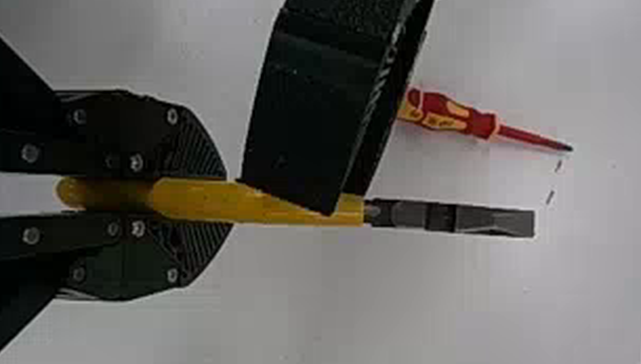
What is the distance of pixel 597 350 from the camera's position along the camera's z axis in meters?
0.378

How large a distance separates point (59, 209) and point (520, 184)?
35.9cm

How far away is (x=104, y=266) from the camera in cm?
15.8

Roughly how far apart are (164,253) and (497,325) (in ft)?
0.932

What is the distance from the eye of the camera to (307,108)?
0.109m

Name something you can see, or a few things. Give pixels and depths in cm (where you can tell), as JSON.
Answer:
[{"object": "pliers", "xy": [448, 215]}, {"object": "screwdriver", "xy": [452, 116], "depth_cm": 37.0}]

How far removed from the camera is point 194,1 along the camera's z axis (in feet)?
1.179

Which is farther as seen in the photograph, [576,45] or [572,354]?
[576,45]

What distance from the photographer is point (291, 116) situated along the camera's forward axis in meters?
0.112

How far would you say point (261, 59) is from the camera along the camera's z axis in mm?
362

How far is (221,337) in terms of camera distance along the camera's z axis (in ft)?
0.974

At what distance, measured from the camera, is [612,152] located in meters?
0.454

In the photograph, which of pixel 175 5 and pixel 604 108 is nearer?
pixel 175 5

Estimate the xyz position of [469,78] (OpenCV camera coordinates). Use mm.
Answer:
(142, -98, 421)

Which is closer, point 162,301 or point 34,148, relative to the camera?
point 34,148

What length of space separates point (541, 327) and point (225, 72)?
1.082 ft

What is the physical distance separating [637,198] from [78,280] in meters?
0.505

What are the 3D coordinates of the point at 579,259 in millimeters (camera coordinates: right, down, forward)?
(241, 73, 400)
